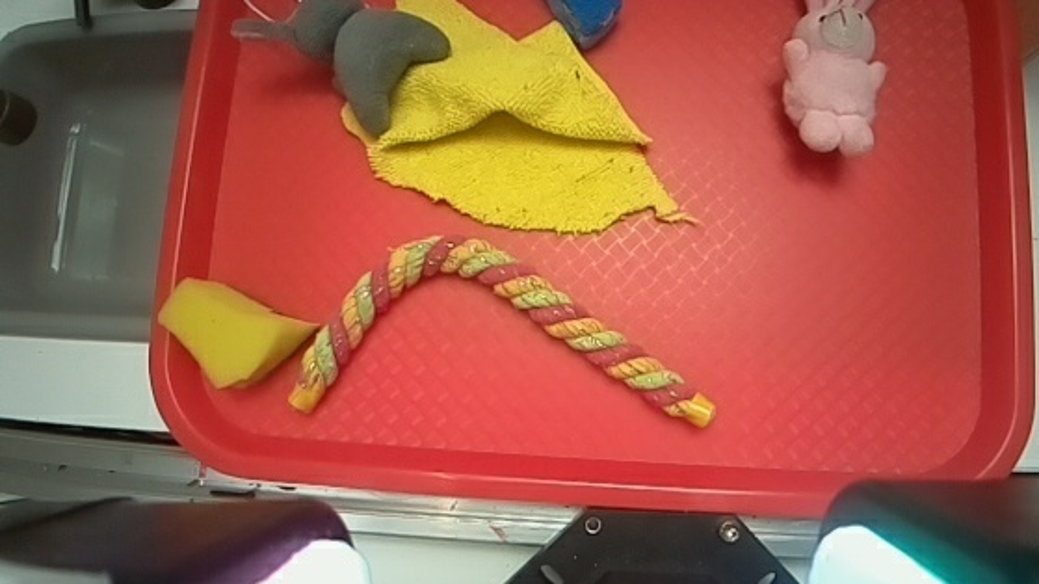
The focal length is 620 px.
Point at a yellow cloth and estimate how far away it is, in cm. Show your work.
Location: (510, 132)
Endpoints: (488, 221), (565, 34)
Span in pixels = √((565 - 488)² + (221 - 34)²) = 202 px
Actual span ≈ 10.0 cm
Depth = focal length × actual span / span in pixels = 620 × 10.0 / 202 = 30.7 cm
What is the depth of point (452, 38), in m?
0.297
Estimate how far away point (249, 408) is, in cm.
29.4
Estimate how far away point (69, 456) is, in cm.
30.9
